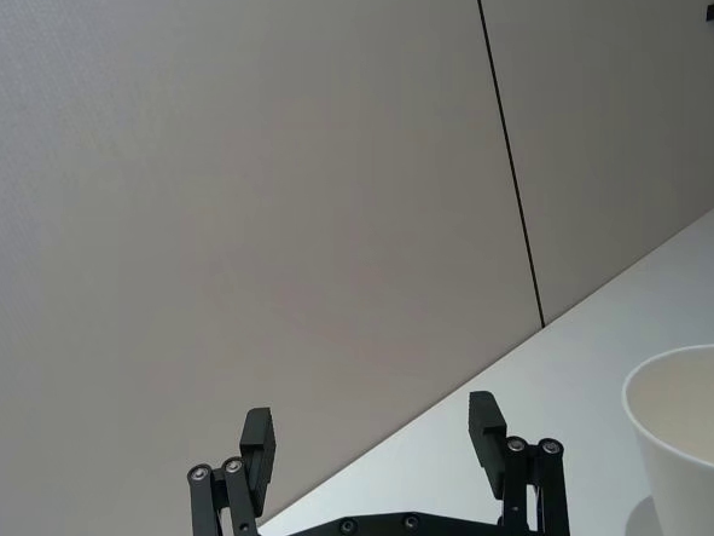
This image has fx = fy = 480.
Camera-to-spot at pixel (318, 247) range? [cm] Close to 37.5 cm.
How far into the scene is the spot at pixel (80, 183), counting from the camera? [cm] That's 28.8 cm.
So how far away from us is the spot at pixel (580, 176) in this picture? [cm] I'd say 52.1 cm.
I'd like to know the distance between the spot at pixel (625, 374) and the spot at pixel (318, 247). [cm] 28.9 cm or so.
